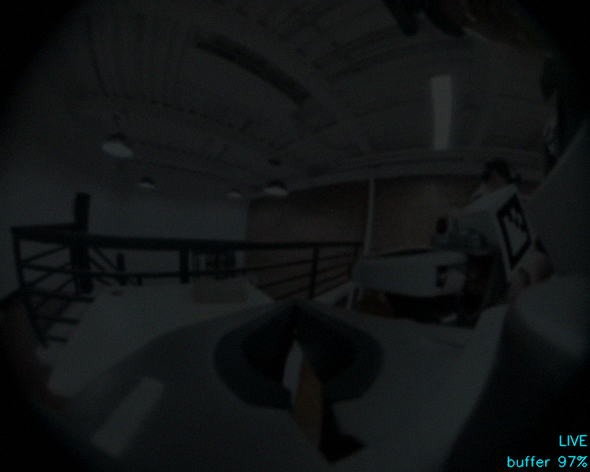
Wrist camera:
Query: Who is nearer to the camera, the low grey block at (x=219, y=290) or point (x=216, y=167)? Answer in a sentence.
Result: Depth-wise, of the low grey block at (x=219, y=290) and point (x=216, y=167), the nearer is the low grey block at (x=219, y=290).
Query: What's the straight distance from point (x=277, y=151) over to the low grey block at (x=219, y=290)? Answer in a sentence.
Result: The low grey block at (x=219, y=290) lies at a distance from point (x=277, y=151) of about 3.43 m.
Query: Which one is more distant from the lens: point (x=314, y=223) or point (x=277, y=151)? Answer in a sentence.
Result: Checking point (x=314, y=223) against point (x=277, y=151), the farther from the camera turns out to be point (x=314, y=223).
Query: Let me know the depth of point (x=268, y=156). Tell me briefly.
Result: The range from the camera to point (x=268, y=156) is 2.94 m.
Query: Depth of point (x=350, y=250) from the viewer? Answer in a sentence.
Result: From where the picture was taken, point (x=350, y=250) is about 3.16 m away.
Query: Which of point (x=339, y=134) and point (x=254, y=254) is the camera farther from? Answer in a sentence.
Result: Checking point (x=339, y=134) against point (x=254, y=254), the farther from the camera turns out to be point (x=254, y=254).
